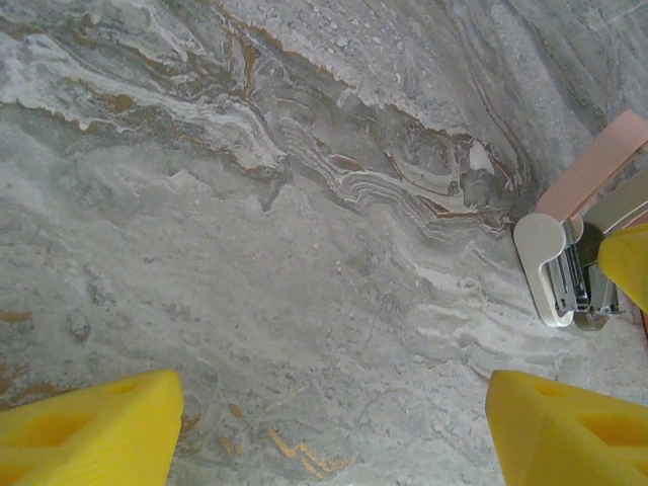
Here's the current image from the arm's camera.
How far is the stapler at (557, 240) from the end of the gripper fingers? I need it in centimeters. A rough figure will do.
Around 16 cm
